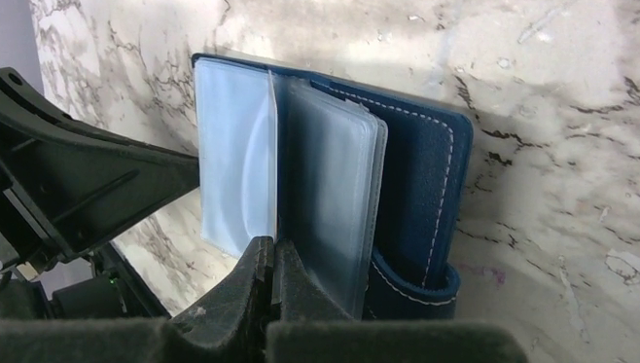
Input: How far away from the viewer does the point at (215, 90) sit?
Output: 18.6 centimetres
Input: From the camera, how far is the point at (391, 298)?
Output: 13.0 centimetres
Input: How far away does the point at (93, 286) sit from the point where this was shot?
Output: 38.2 centimetres
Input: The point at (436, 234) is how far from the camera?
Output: 12.7 centimetres
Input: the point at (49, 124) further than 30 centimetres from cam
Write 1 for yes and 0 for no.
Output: 0
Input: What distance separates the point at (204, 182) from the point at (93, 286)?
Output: 25.7 centimetres
